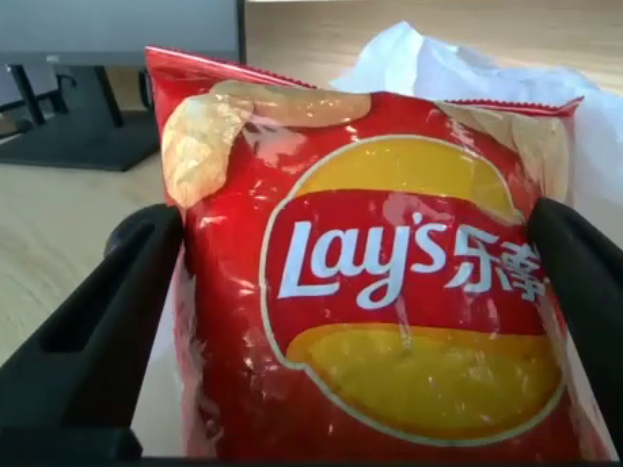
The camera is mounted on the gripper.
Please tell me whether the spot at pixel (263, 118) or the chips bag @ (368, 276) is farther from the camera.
spot at pixel (263, 118)
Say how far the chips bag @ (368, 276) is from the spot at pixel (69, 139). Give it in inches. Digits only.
23.6
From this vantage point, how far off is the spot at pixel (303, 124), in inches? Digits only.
4.5
